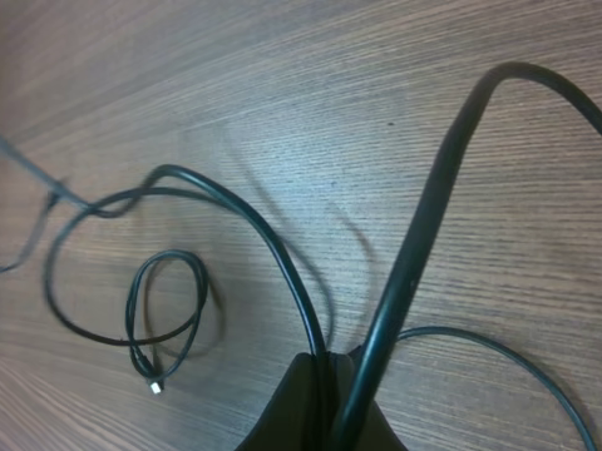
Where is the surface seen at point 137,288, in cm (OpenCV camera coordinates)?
(-12.4, 4.8, 31.6)

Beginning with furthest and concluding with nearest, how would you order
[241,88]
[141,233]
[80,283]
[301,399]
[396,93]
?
[80,283]
[141,233]
[241,88]
[396,93]
[301,399]

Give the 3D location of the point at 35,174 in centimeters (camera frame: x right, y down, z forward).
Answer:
(-27.9, -5.4, 44.3)

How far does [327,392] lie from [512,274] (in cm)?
11.9

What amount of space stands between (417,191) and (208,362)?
0.172 metres

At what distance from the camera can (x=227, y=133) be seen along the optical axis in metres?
0.272

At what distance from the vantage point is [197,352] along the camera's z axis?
27.3 centimetres

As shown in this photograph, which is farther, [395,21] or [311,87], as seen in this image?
[311,87]

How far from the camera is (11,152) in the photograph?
0.486 m

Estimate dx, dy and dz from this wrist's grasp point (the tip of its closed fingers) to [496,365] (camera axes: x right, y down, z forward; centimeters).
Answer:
(7.6, 2.4, 7.0)

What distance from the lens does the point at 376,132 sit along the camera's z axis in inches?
8.15

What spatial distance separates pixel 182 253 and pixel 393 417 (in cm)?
17.4

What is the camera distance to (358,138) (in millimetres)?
213

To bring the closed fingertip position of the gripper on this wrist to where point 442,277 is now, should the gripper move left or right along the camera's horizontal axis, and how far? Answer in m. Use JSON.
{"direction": "right", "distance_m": 0.059}

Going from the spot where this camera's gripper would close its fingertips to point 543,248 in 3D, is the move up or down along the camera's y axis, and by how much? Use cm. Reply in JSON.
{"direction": "up", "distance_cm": 2.5}

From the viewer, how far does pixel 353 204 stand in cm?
21.2

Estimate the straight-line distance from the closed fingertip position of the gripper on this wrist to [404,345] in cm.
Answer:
10.7

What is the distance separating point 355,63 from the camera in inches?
8.57

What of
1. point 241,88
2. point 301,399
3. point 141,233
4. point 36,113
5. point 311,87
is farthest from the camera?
point 36,113

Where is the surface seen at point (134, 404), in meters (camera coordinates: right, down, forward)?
(-0.124, 0.133, 0.310)

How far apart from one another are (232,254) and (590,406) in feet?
0.646

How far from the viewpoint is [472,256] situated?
0.572ft

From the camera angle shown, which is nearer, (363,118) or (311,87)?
(363,118)

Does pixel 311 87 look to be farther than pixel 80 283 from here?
No

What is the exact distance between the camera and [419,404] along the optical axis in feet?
0.600

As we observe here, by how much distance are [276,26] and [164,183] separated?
137mm

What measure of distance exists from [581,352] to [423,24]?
0.162 m
